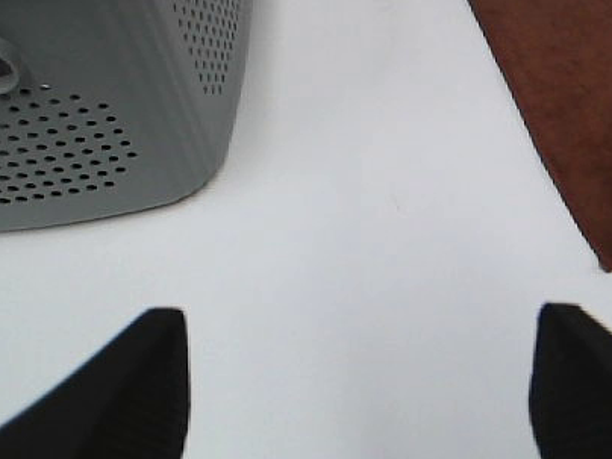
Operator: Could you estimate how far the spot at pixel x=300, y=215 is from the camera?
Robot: About 45.6 centimetres
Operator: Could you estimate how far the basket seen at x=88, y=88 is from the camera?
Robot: About 38.4 centimetres
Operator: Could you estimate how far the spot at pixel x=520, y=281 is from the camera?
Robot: About 40.3 centimetres
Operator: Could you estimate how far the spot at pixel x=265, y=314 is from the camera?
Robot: About 42.2 centimetres
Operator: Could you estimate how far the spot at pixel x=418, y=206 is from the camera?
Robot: About 44.3 centimetres
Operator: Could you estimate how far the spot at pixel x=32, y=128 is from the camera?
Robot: About 40.4 centimetres
